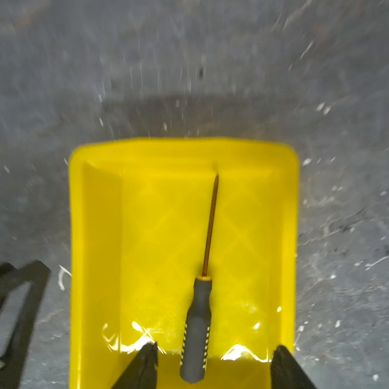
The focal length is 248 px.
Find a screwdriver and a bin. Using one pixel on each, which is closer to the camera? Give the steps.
Screwdriver: pixel (202, 295), depth ≈ 24.9 cm
Bin: pixel (95, 242), depth ≈ 21.6 cm
Compare the depths: 21.6 < 24.9
Closer: bin
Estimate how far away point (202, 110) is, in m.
0.257
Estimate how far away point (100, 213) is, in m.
0.221
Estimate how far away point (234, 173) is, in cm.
25.2
